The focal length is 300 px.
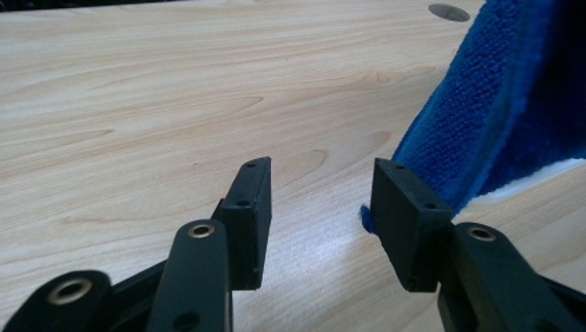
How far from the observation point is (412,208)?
0.247 feet

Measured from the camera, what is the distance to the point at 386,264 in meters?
0.144

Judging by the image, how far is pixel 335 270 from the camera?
0.139 m

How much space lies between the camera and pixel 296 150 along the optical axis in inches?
7.34

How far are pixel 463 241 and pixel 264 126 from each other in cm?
15.0

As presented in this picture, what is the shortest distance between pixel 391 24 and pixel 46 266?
13.70 inches

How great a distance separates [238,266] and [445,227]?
0.052m

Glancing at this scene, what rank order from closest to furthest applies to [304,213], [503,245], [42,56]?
[503,245] → [304,213] → [42,56]

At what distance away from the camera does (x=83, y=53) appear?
230 millimetres

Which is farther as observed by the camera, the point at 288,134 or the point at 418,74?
the point at 418,74

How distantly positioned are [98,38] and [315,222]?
9.36 inches

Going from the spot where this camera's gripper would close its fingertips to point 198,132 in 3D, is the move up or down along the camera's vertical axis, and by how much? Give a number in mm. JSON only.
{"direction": "up", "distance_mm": 29}

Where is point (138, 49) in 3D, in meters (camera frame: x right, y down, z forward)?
(-0.125, -0.095, 0.242)

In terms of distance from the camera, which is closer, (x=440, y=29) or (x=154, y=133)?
(x=154, y=133)

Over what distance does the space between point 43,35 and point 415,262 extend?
1.025 ft

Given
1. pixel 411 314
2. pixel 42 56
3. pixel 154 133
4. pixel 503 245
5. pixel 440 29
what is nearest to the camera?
pixel 503 245

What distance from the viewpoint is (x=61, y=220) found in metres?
0.141

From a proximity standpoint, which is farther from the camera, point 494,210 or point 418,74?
point 418,74

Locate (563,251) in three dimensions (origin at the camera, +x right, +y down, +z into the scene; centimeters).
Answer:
(14.3, 4.5, 15.8)

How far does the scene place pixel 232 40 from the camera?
265mm

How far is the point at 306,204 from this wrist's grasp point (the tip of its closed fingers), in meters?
0.050

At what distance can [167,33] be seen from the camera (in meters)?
0.262

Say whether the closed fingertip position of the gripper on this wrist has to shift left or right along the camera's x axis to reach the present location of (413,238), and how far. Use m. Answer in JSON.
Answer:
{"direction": "right", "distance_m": 0.020}

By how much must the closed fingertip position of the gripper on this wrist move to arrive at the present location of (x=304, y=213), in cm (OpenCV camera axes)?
(-0.4, 1.7, 4.4)

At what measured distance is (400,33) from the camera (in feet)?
1.013

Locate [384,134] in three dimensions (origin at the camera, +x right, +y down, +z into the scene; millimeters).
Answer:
(62, -21, 204)

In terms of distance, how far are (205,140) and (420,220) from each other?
0.143 m
